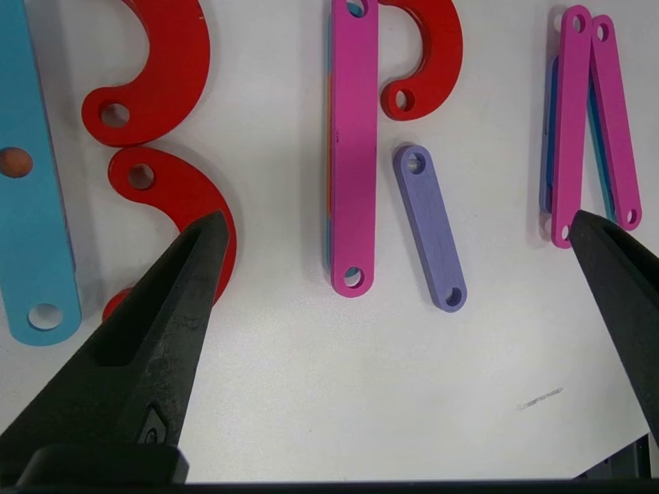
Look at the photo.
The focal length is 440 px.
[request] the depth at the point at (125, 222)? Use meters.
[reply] 0.170 m
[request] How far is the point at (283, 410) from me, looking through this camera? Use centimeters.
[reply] 20.4 cm
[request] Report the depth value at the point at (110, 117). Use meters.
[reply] 0.161 m
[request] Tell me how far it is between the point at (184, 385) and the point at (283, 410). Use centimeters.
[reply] 12.0 cm
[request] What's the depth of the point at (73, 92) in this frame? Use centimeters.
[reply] 15.8 cm
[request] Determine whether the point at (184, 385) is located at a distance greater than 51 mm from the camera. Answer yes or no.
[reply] yes
